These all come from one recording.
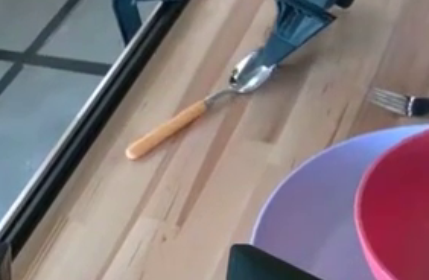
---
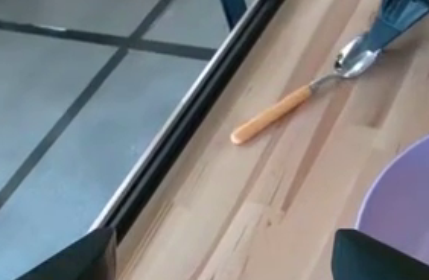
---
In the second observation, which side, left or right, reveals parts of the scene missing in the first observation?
Left.
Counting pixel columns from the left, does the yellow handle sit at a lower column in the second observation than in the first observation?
No.
